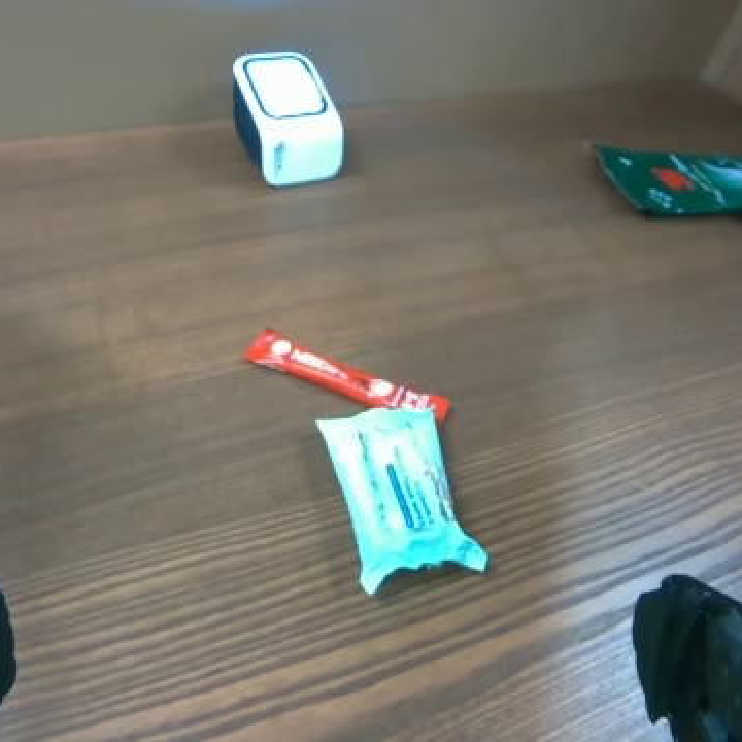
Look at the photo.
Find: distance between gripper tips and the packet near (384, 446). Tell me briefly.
Roughly 337 millimeters.
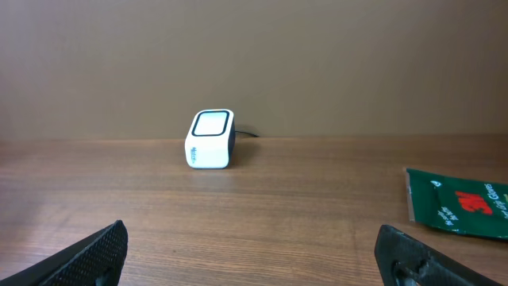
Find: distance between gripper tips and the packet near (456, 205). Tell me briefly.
Roughly 381 millimeters.
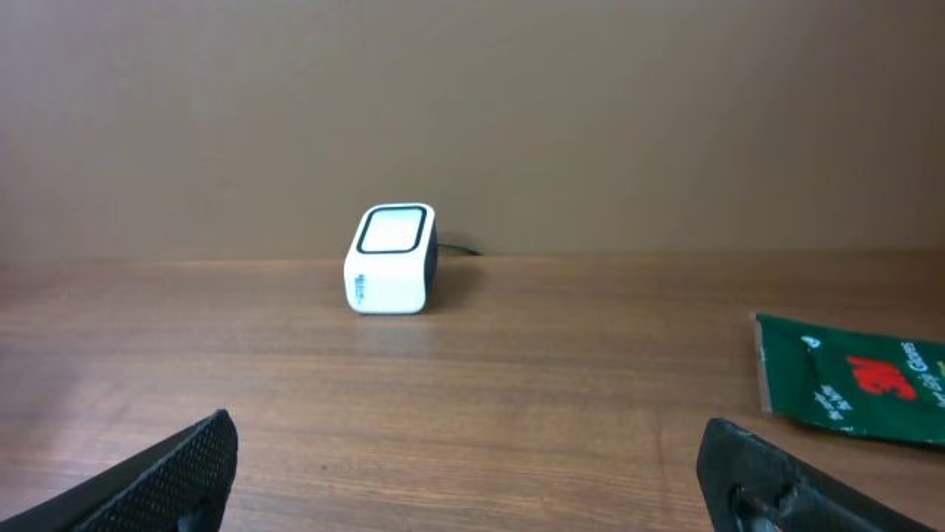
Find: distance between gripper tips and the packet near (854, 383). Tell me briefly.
Roughly 381 millimeters.
